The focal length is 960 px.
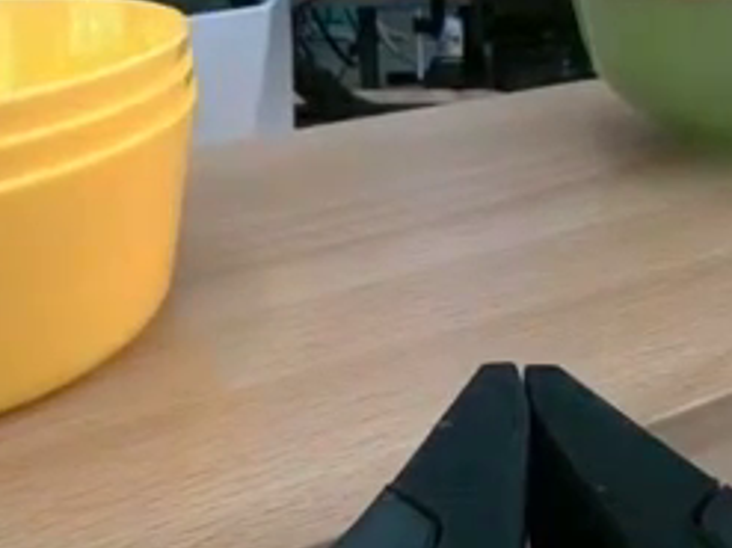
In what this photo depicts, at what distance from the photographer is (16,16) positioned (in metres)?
0.23

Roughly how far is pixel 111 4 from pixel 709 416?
156mm

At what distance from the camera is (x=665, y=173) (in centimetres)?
27.0

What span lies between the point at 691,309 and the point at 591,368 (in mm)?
33

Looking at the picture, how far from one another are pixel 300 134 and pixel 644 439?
0.825 feet

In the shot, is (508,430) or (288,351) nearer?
(508,430)

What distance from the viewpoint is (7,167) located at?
5.91 inches

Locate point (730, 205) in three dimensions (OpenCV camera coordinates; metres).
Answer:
(0.096, -0.018, 0.247)

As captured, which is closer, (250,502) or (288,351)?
(250,502)

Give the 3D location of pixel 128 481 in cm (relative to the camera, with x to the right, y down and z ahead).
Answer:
(-3.8, 3.3, 16.0)

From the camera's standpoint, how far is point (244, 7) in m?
0.66

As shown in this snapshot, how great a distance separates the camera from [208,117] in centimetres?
61.5

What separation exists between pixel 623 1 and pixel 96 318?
5.97 inches

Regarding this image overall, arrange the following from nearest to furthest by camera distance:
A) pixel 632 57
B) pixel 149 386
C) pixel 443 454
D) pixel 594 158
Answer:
pixel 443 454
pixel 149 386
pixel 632 57
pixel 594 158

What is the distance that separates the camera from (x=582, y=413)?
0.09 m

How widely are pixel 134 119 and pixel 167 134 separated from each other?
0.01 meters

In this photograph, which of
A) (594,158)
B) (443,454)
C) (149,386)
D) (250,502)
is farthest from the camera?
(594,158)

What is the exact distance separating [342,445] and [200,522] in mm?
27

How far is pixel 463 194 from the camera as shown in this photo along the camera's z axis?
0.870 feet

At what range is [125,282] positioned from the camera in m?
0.18

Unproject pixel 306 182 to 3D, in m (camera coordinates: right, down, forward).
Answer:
(-0.017, -0.027, 0.282)

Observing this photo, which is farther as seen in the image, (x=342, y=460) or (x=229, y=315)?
(x=229, y=315)

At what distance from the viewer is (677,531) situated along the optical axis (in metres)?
0.07
